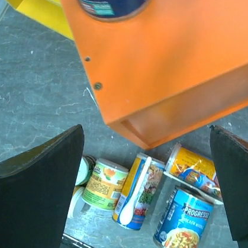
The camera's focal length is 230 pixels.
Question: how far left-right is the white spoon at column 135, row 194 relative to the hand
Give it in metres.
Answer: left 0.024 m

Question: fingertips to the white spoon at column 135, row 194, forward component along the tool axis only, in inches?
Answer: 2.7 in

